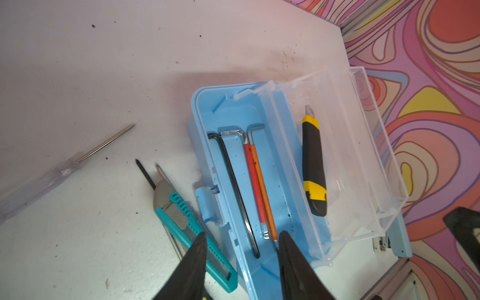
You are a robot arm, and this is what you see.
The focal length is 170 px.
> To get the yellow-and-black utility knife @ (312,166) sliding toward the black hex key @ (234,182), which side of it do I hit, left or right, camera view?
right
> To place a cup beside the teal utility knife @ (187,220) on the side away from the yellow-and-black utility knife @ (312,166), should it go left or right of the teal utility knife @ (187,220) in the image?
left
